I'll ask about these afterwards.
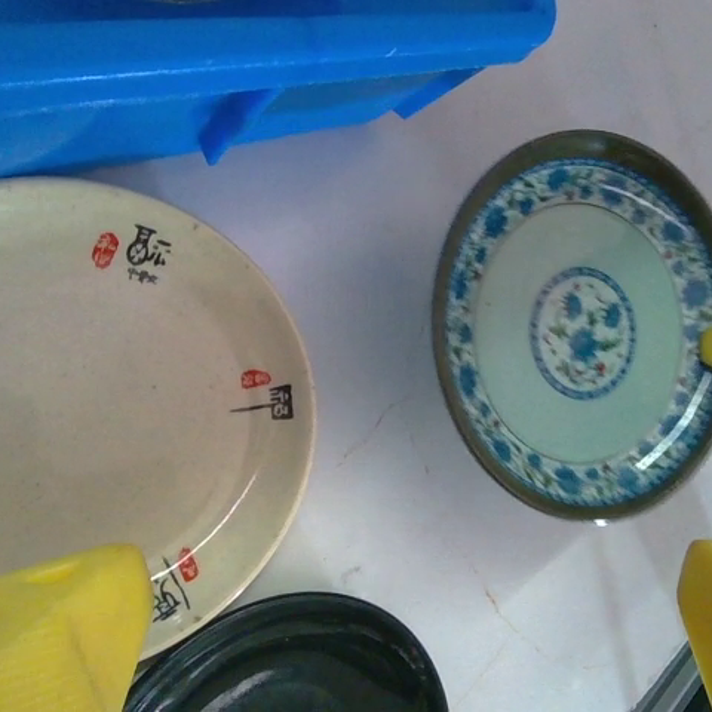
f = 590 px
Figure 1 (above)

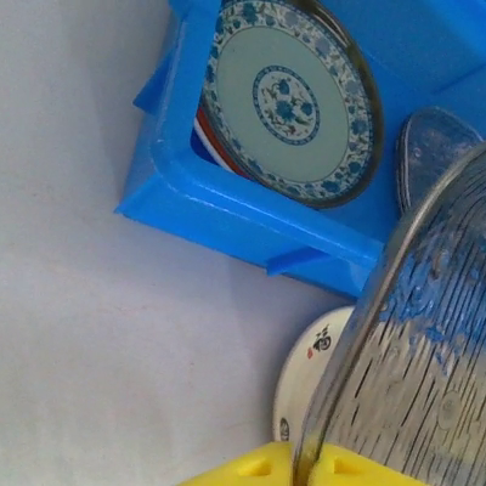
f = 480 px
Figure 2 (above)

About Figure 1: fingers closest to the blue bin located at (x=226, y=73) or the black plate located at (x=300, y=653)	the blue bin
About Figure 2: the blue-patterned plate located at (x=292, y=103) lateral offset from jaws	left by 0.4 cm
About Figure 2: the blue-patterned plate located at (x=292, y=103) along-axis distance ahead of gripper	26.4 cm
